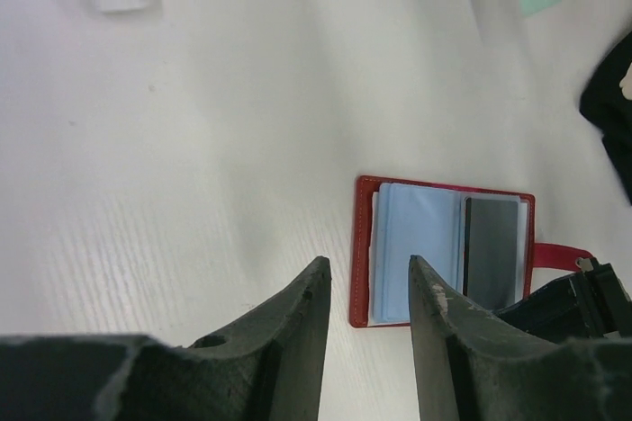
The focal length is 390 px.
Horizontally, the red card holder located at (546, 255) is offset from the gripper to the right.
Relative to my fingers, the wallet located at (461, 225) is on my right.
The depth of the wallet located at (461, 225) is 30.0 centimetres.
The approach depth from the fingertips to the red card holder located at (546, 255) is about 10.5 centimetres.
